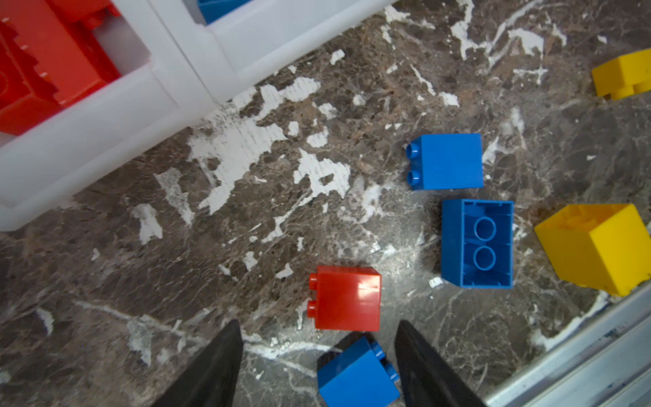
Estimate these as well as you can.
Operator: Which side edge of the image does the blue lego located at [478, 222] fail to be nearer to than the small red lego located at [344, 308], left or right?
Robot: left
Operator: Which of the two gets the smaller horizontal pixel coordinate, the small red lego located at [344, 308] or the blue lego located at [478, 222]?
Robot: the small red lego
